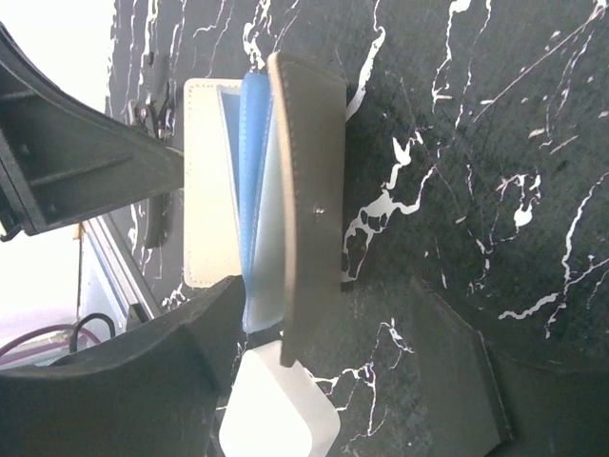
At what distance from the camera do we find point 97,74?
47.7 centimetres

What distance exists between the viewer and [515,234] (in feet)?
0.463

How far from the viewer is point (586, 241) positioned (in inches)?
4.88

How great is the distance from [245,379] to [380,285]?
0.118 meters

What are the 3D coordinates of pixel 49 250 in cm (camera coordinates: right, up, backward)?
(-37.0, -3.3, -62.1)

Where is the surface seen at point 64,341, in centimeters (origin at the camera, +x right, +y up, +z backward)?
(-35.1, -16.5, -62.2)

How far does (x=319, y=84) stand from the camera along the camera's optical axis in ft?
0.484

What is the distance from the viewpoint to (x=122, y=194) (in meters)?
0.220

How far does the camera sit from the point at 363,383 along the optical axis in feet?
0.685

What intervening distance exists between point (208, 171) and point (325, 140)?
0.227 feet

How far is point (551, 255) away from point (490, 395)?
7.8cm

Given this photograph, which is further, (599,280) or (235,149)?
(235,149)

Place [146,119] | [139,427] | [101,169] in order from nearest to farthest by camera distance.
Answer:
1. [139,427]
2. [101,169]
3. [146,119]

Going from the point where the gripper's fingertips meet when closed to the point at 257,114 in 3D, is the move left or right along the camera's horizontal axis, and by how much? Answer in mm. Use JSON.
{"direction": "left", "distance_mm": 23}

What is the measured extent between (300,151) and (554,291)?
0.097 metres

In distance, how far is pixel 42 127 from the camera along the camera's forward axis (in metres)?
0.199

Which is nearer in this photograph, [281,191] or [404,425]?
[281,191]

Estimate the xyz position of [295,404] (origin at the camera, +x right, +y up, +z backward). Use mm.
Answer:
(-5, -96, -225)

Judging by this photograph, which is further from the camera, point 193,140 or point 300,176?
point 193,140

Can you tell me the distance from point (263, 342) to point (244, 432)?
5.8 centimetres

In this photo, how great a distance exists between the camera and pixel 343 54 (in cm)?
19.4

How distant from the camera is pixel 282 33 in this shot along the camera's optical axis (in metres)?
0.226

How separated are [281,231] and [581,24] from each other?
0.114 meters

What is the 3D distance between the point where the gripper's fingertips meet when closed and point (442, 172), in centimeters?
6.5

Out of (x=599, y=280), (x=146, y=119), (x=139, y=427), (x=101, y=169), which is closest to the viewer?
(x=139, y=427)

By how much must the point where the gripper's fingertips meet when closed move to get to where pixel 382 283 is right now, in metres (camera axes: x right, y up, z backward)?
(0.029, -0.005, -0.043)

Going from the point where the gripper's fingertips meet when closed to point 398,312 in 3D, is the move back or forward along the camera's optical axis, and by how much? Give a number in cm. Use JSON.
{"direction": "forward", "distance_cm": 3.7}
